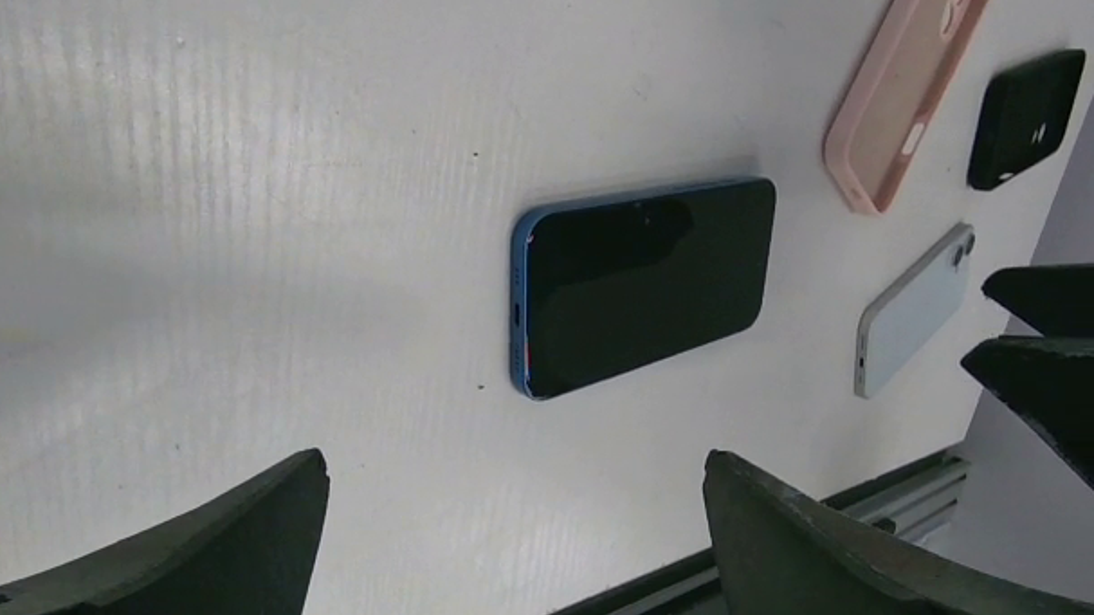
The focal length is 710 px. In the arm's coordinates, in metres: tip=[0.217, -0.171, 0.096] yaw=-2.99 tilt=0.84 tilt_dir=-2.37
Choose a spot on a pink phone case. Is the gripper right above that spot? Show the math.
Pink phone case: pixel (911, 60)
Spot straight below the gripper: (327, 353)
Offset right in the image ≈ 0.335 m
Offset up in the image ≈ 0.075 m
Image right, in the arm's axes = (cos(yaw), sin(yaw)) = (cos(-2.99), sin(-2.99)) = (-0.989, -0.151)
Image up, in the arm's axes = (-sin(yaw), cos(yaw)) = (0.151, -0.989)
Move = offset right × image right + offset up × image up = 0.335 × (-0.989, -0.151) + 0.075 × (0.151, -0.989) = (-0.320, -0.125) m
Target = tip + move = (0.217, -0.171) + (-0.320, -0.125) = (-0.103, -0.296) m
Distance to move = √((-0.320)² + (-0.125)²) = 0.344 m
Lined up (within 0.02 m)? 0.344 ≥ 0.02, so no
